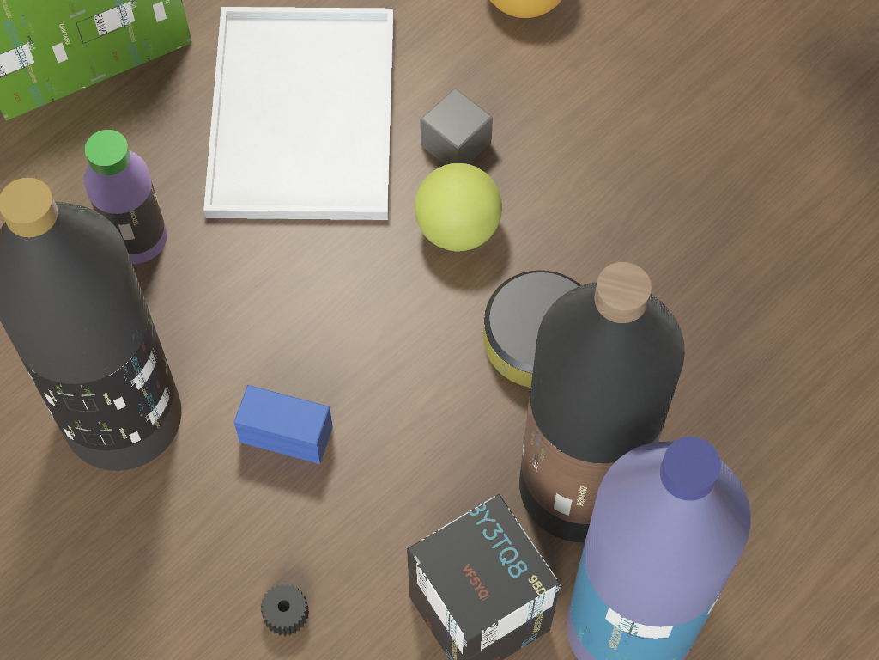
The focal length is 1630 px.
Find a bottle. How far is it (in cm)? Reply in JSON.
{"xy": [657, 553], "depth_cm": 89.0}
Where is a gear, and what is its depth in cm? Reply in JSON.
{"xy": [281, 601], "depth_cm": 112.2}
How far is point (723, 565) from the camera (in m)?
0.903
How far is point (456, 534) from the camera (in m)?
1.045
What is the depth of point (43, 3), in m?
1.217
